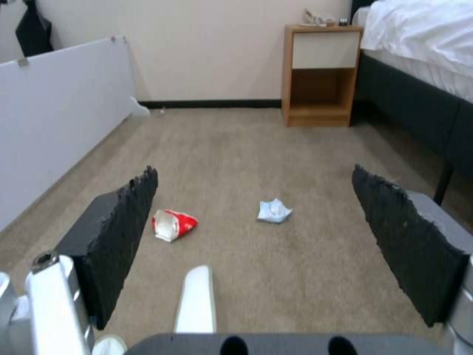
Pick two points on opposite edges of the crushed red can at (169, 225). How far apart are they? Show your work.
Physical span ≈ 14.0 cm
Opposite edges: (152, 221), (189, 230)
Span in the image = √((189 − 152)² + (230 − 221)²) = 38 px
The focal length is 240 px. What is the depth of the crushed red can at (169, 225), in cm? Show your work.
Depth = focal length × physical span / span in the image = 240 × 14.0 / 38 = 88.4 cm
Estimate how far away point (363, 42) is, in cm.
130.3
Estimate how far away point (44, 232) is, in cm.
87.1
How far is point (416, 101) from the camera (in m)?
0.94
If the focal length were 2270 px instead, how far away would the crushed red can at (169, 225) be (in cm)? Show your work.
Depth = focal length × physical span / span in the image = 2270 × 14.0 / 38 = 836.3 cm
